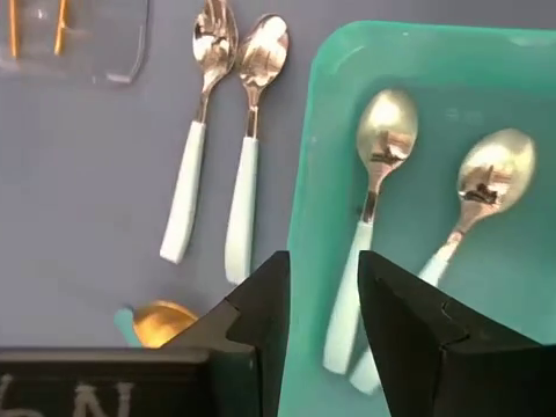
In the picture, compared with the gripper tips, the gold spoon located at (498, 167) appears higher.
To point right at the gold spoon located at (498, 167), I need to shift 3.2 inches right and 0.4 inches up.
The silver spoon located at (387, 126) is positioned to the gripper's right.
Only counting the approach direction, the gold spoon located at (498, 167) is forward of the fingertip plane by 2.8 inches.
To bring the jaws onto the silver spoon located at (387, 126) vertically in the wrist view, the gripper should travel 1.0 inches up.
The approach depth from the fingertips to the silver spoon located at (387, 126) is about 3.6 inches.
